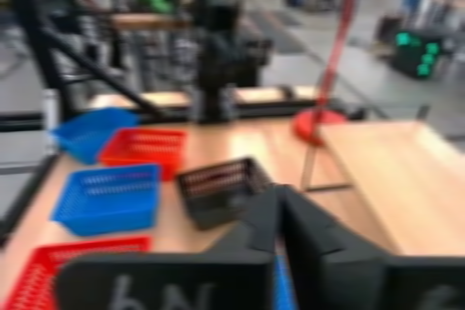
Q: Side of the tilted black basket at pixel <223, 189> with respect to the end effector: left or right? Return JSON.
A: {"result": "left"}
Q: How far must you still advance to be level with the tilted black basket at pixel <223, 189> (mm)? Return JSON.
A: {"result_mm": 377}
